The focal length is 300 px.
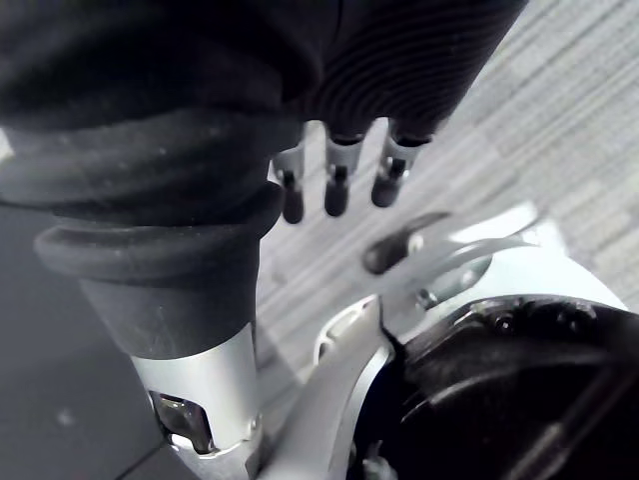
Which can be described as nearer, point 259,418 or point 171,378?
point 171,378

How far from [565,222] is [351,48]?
0.538 m

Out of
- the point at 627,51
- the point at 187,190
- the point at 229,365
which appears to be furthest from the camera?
the point at 627,51

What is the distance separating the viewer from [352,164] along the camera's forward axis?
15.9 centimetres

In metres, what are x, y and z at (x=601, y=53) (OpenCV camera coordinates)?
(0.415, -0.288, 0.416)

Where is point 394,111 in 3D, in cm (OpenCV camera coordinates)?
(2.7, -4.6, 9.7)

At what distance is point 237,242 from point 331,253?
546 mm

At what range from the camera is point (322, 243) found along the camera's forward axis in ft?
1.983

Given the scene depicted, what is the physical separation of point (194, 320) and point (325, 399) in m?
0.078

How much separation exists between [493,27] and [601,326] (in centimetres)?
12.9

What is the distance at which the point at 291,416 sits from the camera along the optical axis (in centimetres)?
12.3

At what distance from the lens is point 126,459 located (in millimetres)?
318

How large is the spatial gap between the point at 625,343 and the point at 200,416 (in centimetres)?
15.7

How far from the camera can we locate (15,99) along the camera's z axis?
3.7 centimetres

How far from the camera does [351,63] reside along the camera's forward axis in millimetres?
73

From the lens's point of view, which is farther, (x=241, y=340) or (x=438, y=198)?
(x=438, y=198)

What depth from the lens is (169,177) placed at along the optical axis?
4.5 cm

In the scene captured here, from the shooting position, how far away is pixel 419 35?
0.216 feet

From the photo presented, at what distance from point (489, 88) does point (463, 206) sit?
0.184 meters

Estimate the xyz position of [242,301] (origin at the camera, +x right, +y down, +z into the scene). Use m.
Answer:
(-0.015, 0.011, 0.066)

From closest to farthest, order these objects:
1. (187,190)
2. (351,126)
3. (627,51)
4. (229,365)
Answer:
(187,190) < (229,365) < (351,126) < (627,51)

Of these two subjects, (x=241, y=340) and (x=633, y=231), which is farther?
(x=633, y=231)

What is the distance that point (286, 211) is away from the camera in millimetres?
172
